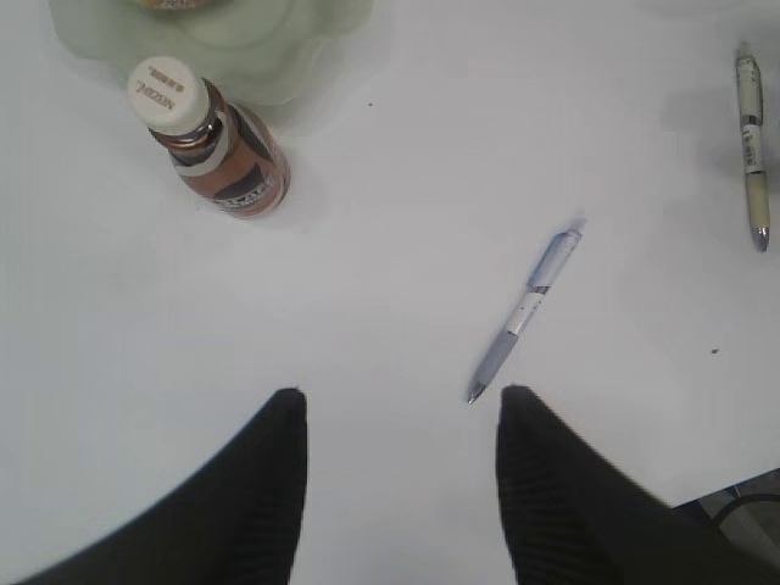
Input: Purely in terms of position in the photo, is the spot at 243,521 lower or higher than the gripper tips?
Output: lower
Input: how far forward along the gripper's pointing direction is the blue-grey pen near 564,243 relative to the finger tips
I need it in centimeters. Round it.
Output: 29
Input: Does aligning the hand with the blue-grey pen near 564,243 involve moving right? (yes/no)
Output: yes
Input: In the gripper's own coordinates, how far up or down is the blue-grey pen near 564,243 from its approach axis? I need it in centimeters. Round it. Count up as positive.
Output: -6
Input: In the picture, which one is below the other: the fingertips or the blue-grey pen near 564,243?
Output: the fingertips
